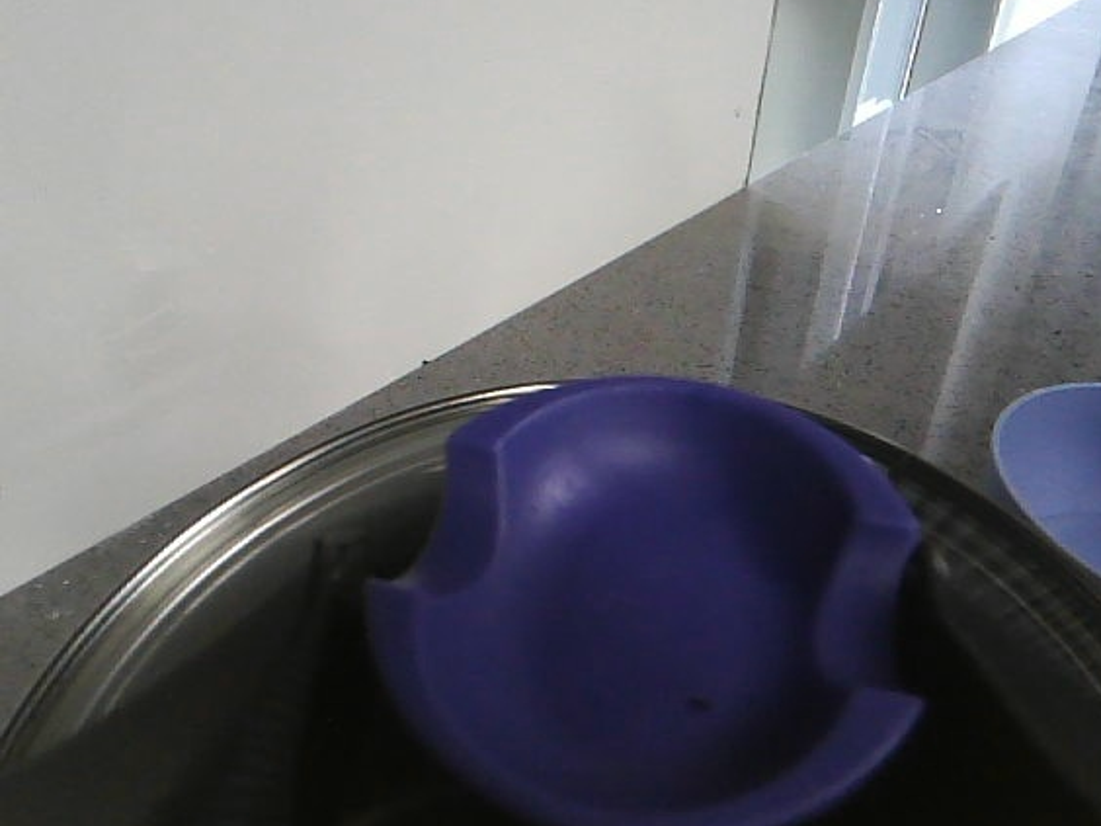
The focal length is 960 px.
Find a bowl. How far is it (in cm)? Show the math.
Location: (635, 637)
Edge pixels: (367, 609), (895, 609)
Size in pixels = 895 - 367 = 528 px
True size ~ 5.3 cm
Distance from the camera = focal length * true size / size in pixels = 960 * 5.3 / 528 = 9.6 cm
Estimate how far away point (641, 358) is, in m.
0.506
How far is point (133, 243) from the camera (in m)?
0.327
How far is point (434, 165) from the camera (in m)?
0.433
